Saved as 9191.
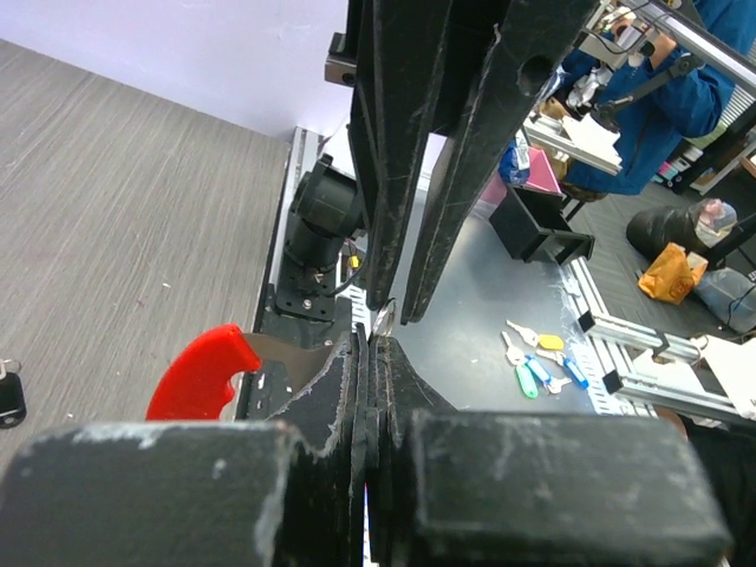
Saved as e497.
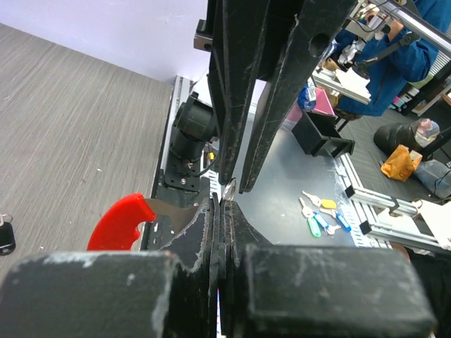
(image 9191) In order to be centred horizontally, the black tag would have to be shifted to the right.
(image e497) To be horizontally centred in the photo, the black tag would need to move right.
